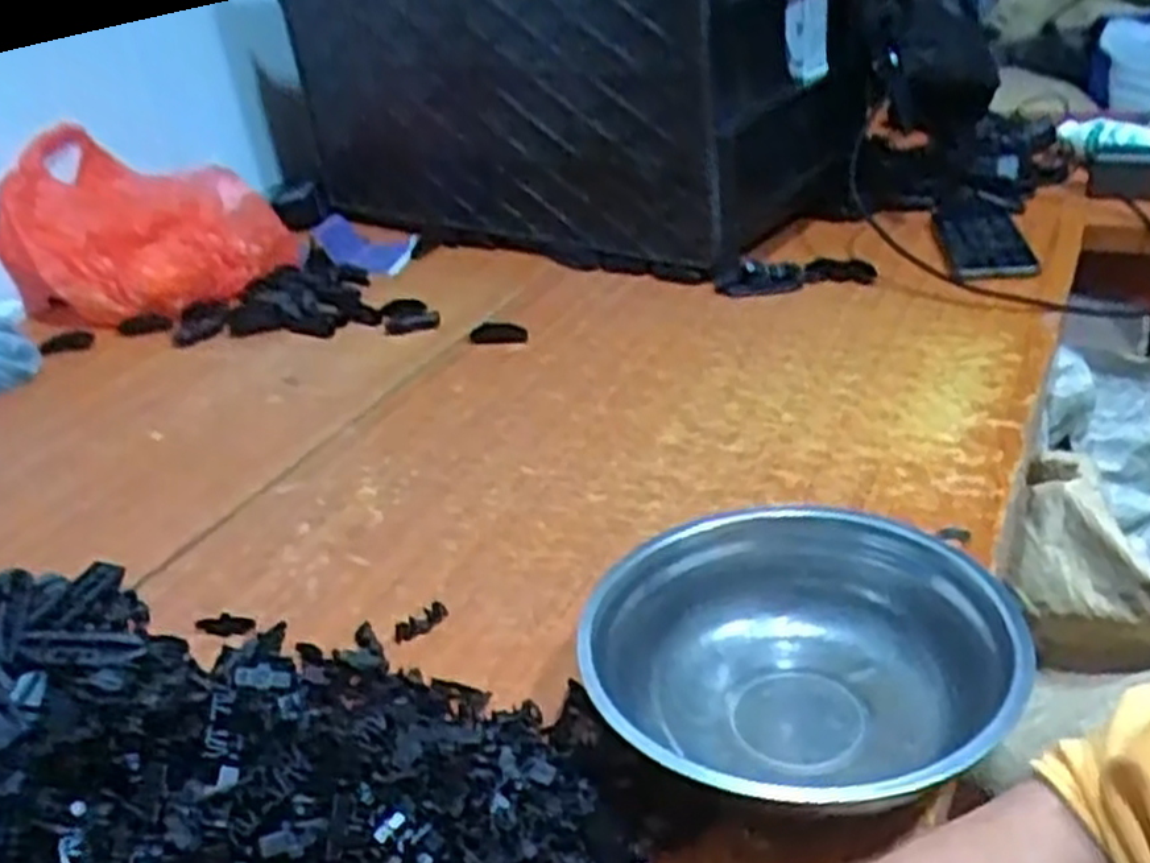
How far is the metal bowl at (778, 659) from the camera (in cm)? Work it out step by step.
Endpoints: (577, 659), (1035, 659)
Real size ≈ 22.3 cm
Size in pixels = 1035 - 577 = 458 px
Focal length ≈ 1060 px
Distance = focal length × real size / size in pixels = 1060 × 22.3 / 458 = 51.6 cm
